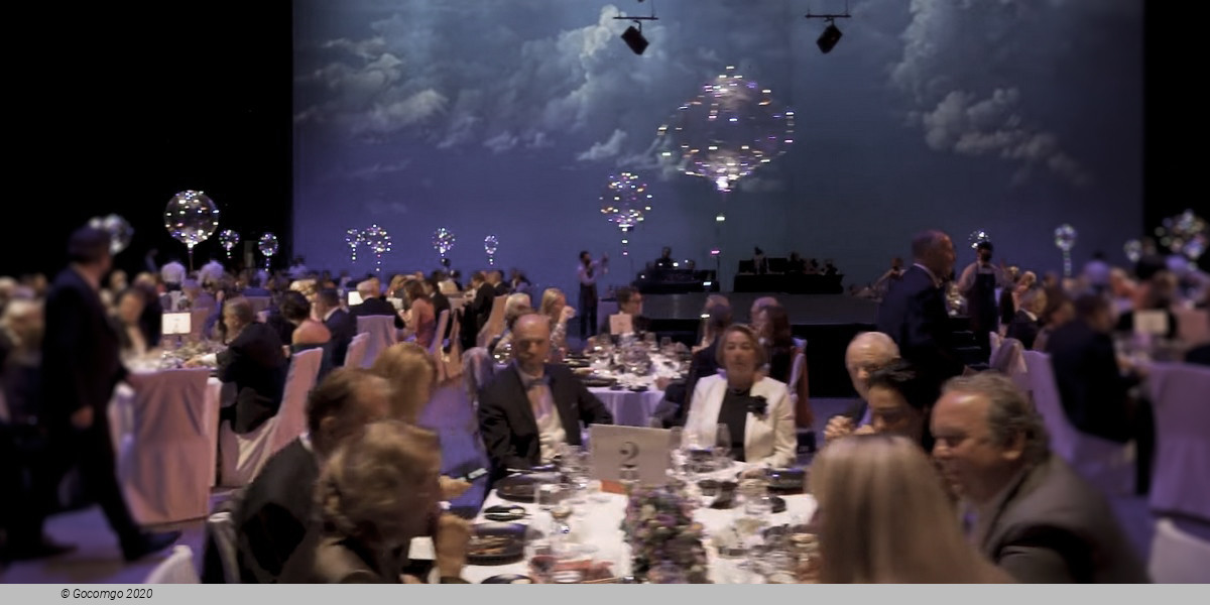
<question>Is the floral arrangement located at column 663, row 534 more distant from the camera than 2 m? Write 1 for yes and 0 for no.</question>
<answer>1</answer>
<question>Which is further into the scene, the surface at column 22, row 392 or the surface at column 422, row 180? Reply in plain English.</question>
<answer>The surface at column 422, row 180 lies farther out.</answer>
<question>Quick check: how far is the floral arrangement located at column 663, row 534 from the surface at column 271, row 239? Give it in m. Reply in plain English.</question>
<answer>It's about 1.44 m.</answer>
